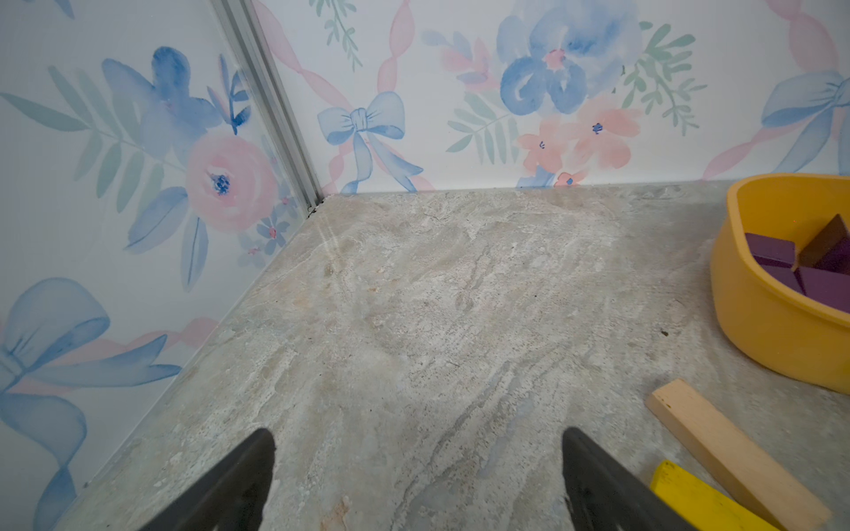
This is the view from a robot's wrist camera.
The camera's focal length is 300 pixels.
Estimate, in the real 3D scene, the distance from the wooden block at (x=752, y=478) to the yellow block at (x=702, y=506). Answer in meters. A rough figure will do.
About 0.03 metres.
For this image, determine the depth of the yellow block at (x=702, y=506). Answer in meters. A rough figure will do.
About 0.15 metres.
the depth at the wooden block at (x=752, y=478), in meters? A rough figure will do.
About 0.15 metres.
